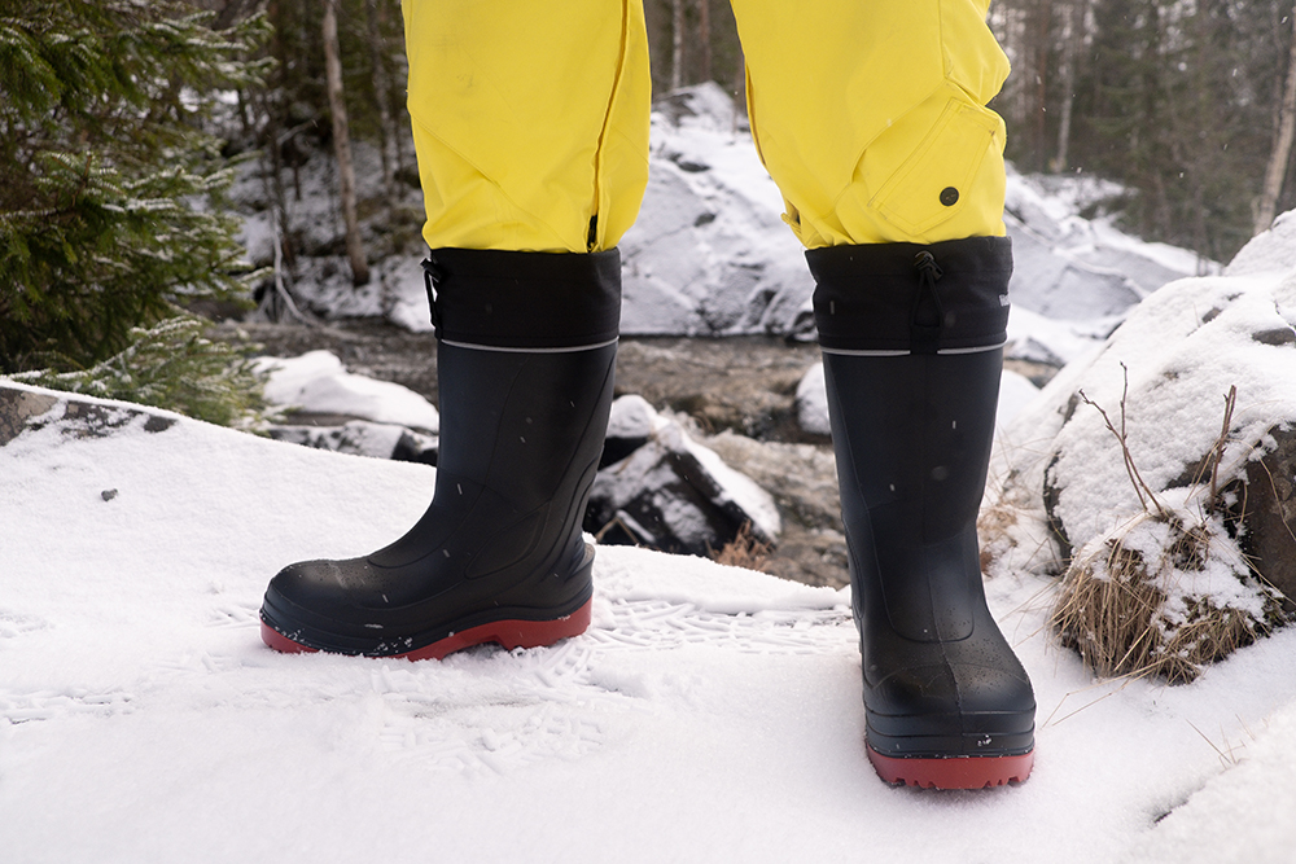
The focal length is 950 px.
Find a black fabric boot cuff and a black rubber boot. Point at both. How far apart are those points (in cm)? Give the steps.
Black fabric boot cuff: pixel (913, 297), depth ≈ 79.9 cm
Black rubber boot: pixel (924, 501), depth ≈ 83.9 cm
Gap in the image plane ≈ 17.7 cm
Depth gap = 83.9 - 79.9 = 4.0 cm
Total distance = sqrt(gap in the image plane^2 + depth gap^2) = sqrt(17.7^2 + 4.0^2) = 18.1 cm
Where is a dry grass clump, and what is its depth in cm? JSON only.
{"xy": [1164, 579], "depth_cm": 94.7}
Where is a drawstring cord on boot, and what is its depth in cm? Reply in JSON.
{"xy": [925, 310], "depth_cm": 80.0}
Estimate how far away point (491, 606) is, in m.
0.98
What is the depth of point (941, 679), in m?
0.77
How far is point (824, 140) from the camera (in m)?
0.79
